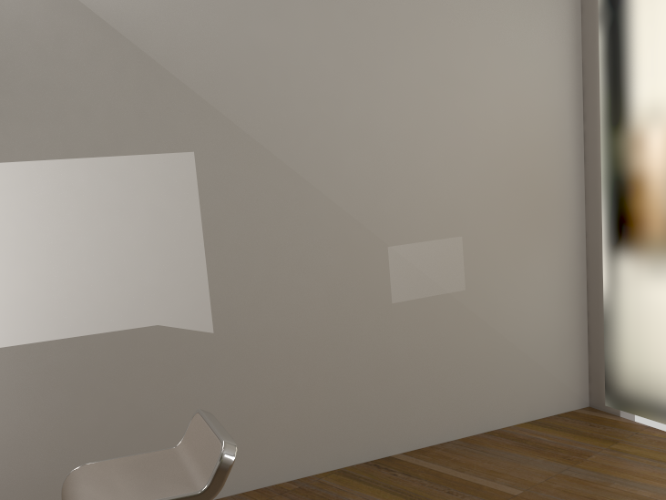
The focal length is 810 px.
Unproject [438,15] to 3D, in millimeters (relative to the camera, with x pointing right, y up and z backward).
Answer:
(547, 1207, -4223)

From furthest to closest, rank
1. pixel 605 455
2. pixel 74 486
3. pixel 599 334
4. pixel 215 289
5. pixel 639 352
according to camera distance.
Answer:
pixel 599 334 > pixel 639 352 > pixel 605 455 > pixel 215 289 > pixel 74 486

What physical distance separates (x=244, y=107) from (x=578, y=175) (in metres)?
2.06

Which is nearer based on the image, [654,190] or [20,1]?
[20,1]

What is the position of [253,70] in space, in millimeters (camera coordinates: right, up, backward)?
(-367, 831, -3807)

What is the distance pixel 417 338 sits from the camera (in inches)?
169

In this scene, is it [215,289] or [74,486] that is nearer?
[74,486]

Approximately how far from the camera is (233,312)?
383cm

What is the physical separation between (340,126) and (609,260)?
5.81 ft

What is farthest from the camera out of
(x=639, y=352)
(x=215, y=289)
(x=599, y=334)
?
(x=599, y=334)

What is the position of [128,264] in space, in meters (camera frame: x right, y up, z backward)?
(-0.91, -0.07, -3.61)

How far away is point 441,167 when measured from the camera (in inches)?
169

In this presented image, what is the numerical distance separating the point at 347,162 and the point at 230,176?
62 cm

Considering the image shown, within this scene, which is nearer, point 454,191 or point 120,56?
point 120,56

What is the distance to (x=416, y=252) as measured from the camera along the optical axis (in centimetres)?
425

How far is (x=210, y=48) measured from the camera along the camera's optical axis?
3712mm

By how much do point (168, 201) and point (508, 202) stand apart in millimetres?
1910

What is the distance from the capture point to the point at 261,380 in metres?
3.92

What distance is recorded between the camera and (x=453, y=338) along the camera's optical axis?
14.4ft

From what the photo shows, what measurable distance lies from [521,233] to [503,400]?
3.14ft

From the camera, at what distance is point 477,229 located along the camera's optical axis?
4416 mm

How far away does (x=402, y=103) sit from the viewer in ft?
13.6

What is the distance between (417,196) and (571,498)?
1.68m
